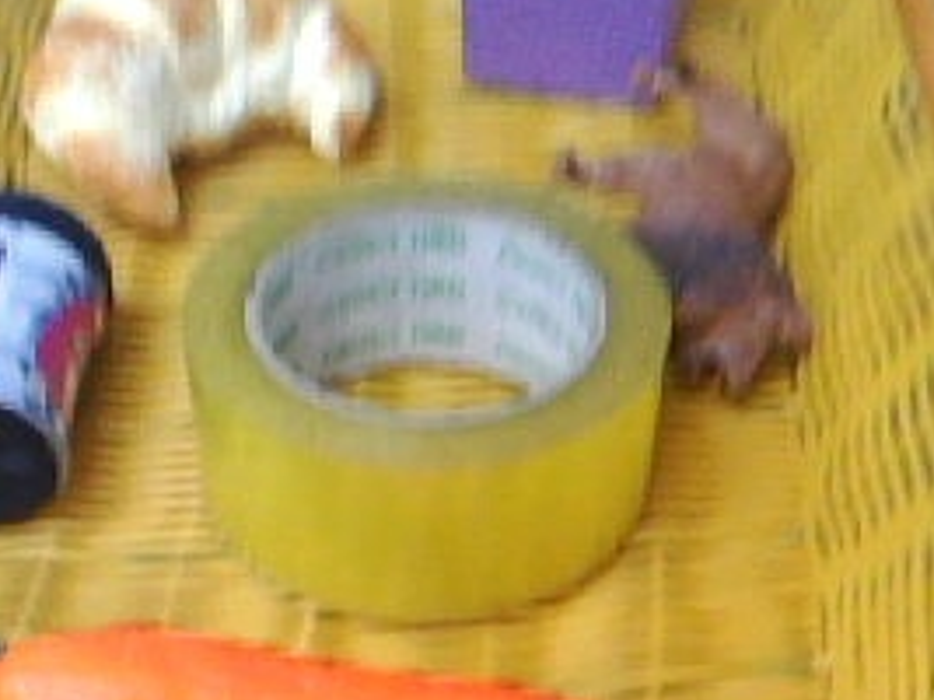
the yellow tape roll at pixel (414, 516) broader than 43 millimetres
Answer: Yes
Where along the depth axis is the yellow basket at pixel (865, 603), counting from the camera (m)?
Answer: From the lens, the yellow basket at pixel (865, 603) is about 0.372 metres away.
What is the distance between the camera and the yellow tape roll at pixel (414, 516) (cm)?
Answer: The distance between the lens and the yellow tape roll at pixel (414, 516) is 35.9 centimetres.
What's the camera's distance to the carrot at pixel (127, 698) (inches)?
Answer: In this image, the depth of the carrot at pixel (127, 698) is roughly 12.9 inches.
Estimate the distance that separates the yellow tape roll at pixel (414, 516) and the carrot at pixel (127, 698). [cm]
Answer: Measured point to point, the yellow tape roll at pixel (414, 516) and the carrot at pixel (127, 698) are 7.3 centimetres apart.
